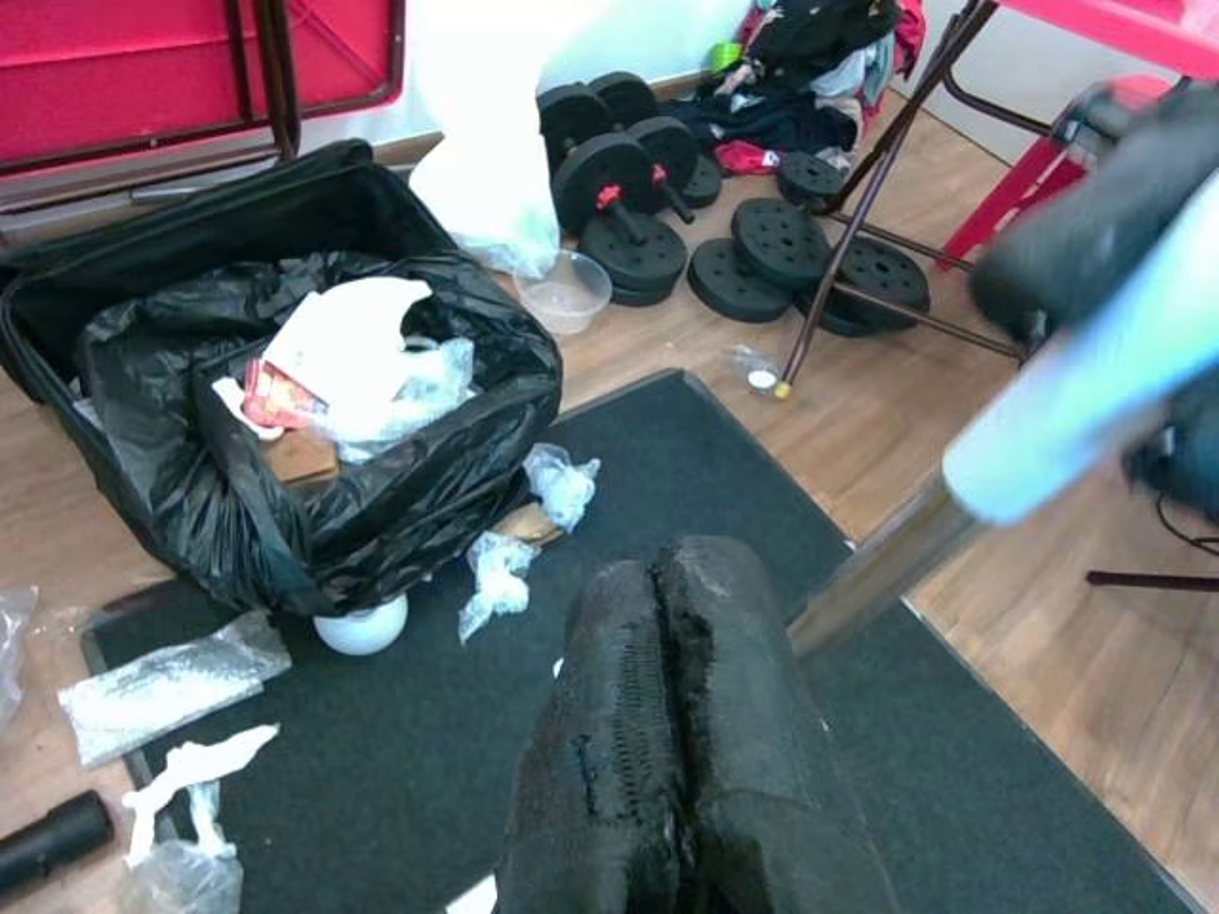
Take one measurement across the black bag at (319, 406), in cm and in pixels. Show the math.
Actual span ≈ 44.8 cm
Edges: (166, 210), (441, 563)
Span in pixels = sqrt((441 - 166)^2 + (563 - 210)^2) = 447 px
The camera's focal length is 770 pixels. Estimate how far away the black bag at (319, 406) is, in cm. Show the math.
Distance = focal length * actual span / span in pixels = 770 * 44.8 / 447 = 77.2 cm
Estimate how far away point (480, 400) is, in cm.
83.2
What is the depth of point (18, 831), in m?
0.63
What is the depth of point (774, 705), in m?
0.07
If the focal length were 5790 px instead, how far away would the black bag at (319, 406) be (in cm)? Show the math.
Distance = focal length * actual span / span in pixels = 5790 * 44.8 / 447 = 580.3 cm
